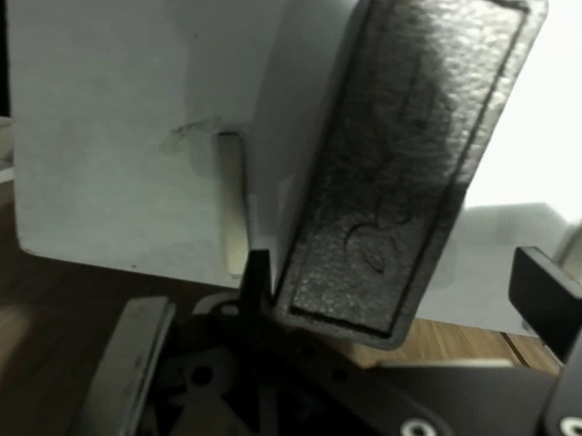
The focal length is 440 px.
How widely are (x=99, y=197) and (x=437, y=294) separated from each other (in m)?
0.146

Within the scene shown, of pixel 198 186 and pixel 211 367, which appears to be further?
pixel 198 186

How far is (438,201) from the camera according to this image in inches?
5.55

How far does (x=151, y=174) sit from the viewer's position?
18.5 cm

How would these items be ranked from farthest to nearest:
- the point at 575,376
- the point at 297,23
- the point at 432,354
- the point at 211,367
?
1. the point at 432,354
2. the point at 297,23
3. the point at 211,367
4. the point at 575,376

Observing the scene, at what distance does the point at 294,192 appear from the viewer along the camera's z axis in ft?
0.584

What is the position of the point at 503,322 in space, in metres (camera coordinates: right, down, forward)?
(0.087, 0.043, 0.177)

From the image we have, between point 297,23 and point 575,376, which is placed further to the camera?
point 297,23

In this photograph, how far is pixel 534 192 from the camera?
6.42 inches

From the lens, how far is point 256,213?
0.183 m

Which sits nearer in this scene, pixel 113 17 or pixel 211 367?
pixel 211 367

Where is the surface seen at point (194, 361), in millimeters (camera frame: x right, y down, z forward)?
(-24, 36, 113)

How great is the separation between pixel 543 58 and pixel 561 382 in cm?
11.9

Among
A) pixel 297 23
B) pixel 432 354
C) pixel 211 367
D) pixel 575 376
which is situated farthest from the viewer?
pixel 432 354

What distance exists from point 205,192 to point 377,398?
0.414 ft

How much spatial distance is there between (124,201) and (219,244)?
0.044 meters

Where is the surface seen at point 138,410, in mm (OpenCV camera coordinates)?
(-27, 35, 82)

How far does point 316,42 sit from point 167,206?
3.48 inches

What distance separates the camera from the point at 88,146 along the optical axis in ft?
0.610

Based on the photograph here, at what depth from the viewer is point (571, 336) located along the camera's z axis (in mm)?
122

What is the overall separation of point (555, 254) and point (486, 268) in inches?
1.03

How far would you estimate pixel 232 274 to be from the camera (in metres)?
0.187

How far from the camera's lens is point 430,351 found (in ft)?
1.681
